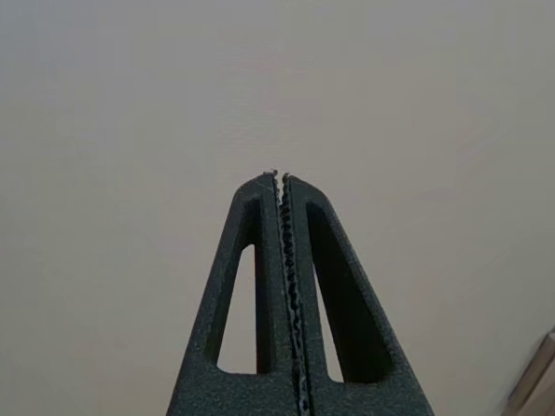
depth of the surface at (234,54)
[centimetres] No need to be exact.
48 centimetres.
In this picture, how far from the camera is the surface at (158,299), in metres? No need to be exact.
0.62 metres.
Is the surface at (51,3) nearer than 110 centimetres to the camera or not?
Yes.
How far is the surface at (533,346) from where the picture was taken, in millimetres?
693 millimetres.
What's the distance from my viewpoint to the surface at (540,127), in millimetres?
530 millimetres.
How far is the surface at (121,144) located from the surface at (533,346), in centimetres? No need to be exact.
50 centimetres.
